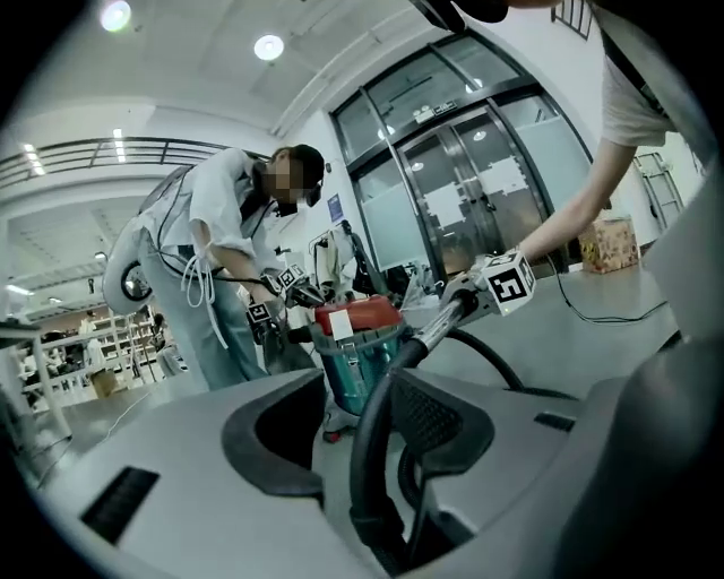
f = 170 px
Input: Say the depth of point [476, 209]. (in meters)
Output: About 1.877 meters
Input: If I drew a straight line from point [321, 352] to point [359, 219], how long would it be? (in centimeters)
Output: About 270.0 centimeters
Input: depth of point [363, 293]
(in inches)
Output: About 93.8 inches
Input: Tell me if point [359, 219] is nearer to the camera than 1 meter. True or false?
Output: False
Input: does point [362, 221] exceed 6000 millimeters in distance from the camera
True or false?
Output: False
